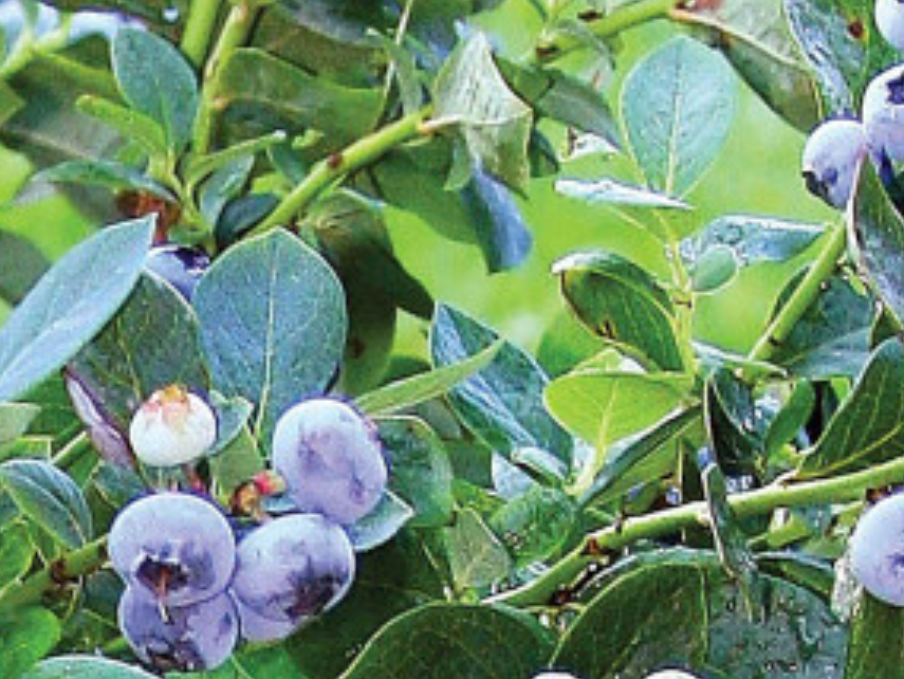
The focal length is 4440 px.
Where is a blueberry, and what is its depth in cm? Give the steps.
Position in the image: (331, 458)
Edge pixels: (293, 407), (366, 515)
Size in the image = √((366 − 293)² + (515 − 407)²) = 130 px
Physical size ≈ 1.6 cm
Depth = focal length × physical size / size in the image = 4440 × 1.6 / 130 = 54.6 cm
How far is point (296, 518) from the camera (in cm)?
52.6
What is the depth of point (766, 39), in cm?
71.4
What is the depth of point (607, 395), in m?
0.597
